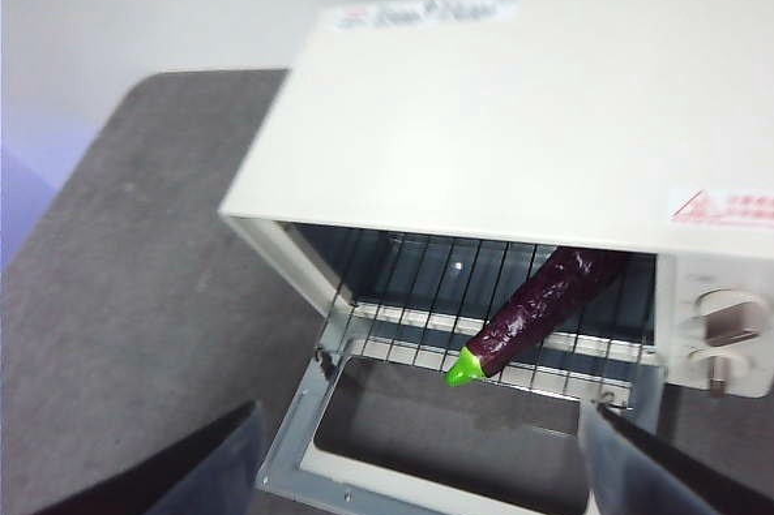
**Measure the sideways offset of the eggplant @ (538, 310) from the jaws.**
For the eggplant @ (538, 310): 75 millimetres right.

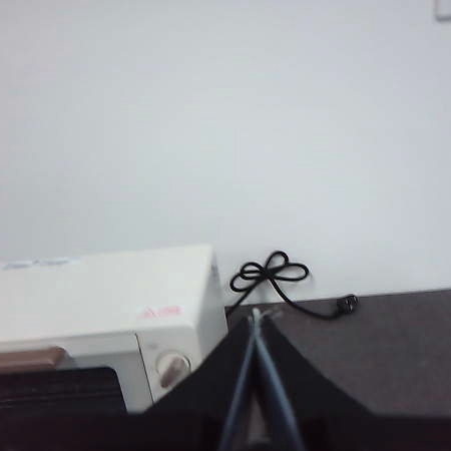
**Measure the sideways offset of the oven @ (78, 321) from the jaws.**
For the oven @ (78, 321): 195 millimetres left.

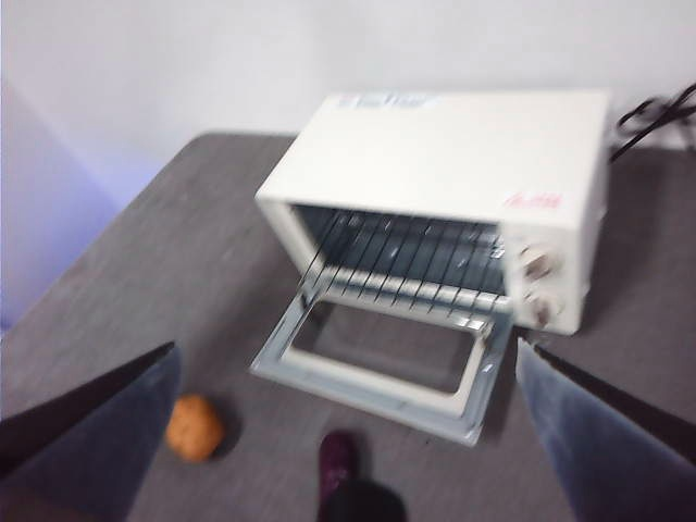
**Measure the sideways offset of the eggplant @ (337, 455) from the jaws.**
For the eggplant @ (337, 455): 19 millimetres left.

